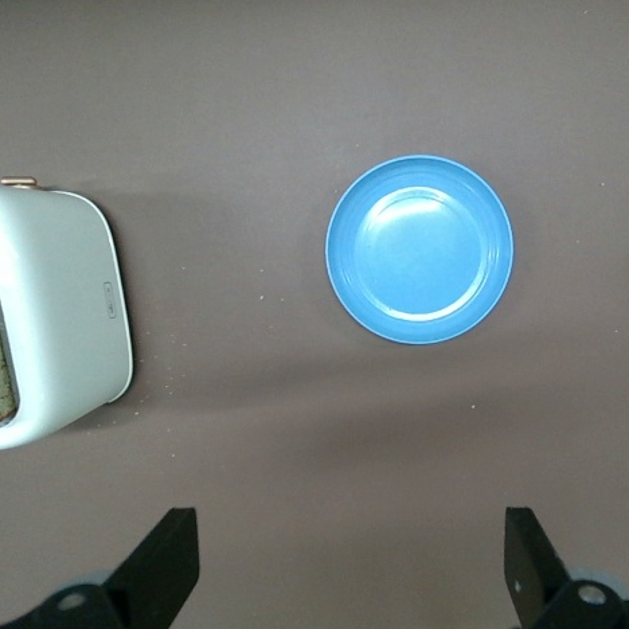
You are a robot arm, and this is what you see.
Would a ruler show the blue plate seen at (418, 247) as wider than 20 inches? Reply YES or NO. NO
